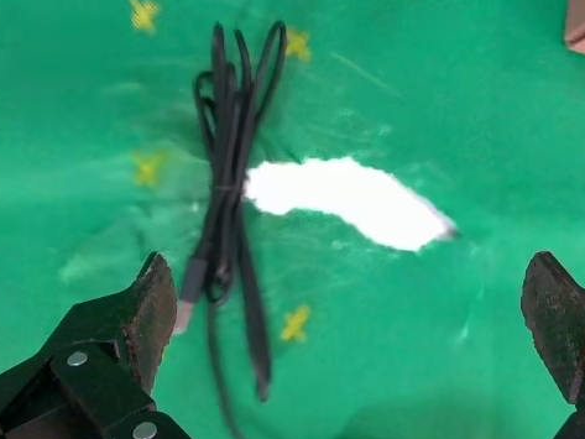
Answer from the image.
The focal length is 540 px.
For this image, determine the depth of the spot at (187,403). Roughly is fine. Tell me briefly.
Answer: Roughly 20 cm from the viewpoint.
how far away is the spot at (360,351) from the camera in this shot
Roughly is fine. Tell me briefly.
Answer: About 21 cm from the camera.
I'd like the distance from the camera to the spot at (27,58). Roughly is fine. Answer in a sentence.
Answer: It's roughly 20 cm from the lens.
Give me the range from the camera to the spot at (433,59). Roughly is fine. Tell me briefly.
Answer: Somewhere near 23 cm.
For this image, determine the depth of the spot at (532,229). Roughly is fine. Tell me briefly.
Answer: Roughly 23 cm.
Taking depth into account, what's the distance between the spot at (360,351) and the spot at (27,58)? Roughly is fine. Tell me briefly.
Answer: About 17 cm.
